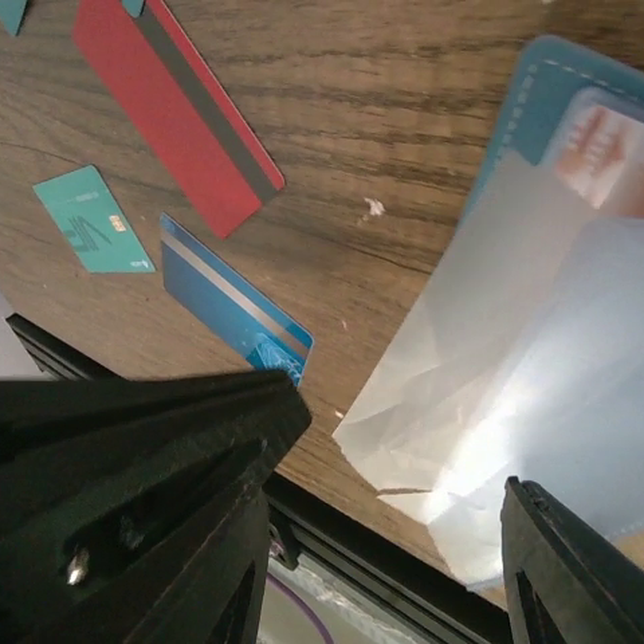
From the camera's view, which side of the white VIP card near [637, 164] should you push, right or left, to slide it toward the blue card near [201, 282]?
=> Right
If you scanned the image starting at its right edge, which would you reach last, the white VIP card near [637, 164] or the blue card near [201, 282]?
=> The blue card
